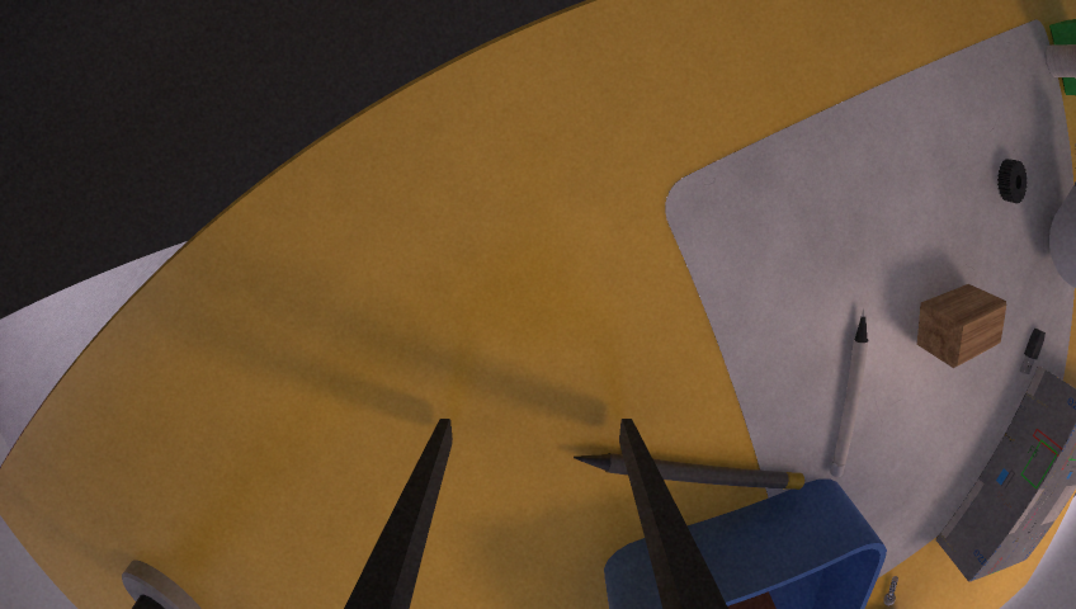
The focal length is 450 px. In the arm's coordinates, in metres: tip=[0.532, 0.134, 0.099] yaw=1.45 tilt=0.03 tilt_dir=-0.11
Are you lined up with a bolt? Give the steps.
Bolt: at (890, 594)
Where the gripper would land: (535, 422)
Offset right in the picture ≈ 0.299 m
Offset up in the picture ≈ -0.208 m
Picture right, in the arm's axes = (cos(yaw), sin(yaw)) = (cos(1.45), sin(1.45)) = (0.121, 0.993)
Picture up, in the arm's axes = (-sin(yaw), cos(yaw)) = (-0.993, 0.121)
Move = offset right × picture right + offset up × picture up = 0.299 × (0.121, 0.993) + (-0.208) × (-0.993, 0.121) = (0.243, 0.272) m
New position = tip + move = (0.532, 0.134) + (0.243, 0.272) = (0.775, 0.406) m
Distance to move = √(0.243² + 0.272²) = 0.365 m
Lined up (within 0.02 m)? 0.365 ≥ 0.02, so no
